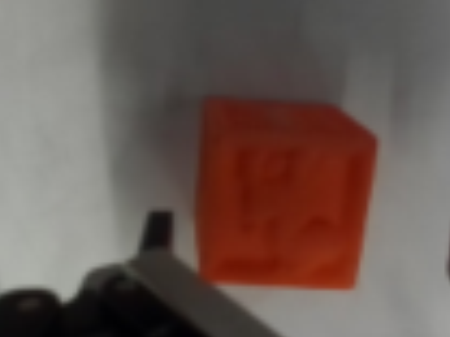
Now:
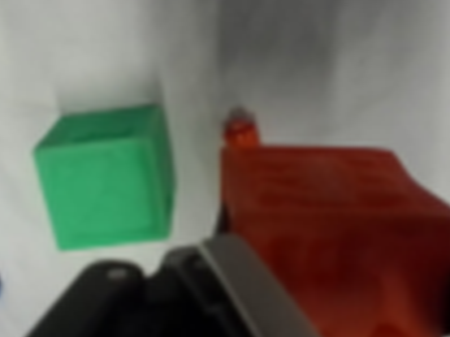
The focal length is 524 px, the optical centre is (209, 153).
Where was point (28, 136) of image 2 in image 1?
out of view
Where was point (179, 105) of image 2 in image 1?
hidden
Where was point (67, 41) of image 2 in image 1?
out of view
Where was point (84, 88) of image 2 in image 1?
out of view
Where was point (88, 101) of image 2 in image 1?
out of view
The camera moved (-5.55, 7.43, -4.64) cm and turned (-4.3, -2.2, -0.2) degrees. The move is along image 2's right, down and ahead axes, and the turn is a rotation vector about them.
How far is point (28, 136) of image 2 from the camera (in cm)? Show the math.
In image 1: out of view, so can't triangulate
Depth by eye ~ 28.5 cm
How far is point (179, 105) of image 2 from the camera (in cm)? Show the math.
In image 1: hidden, so can't triangulate
Depth by eye ~ 28.0 cm
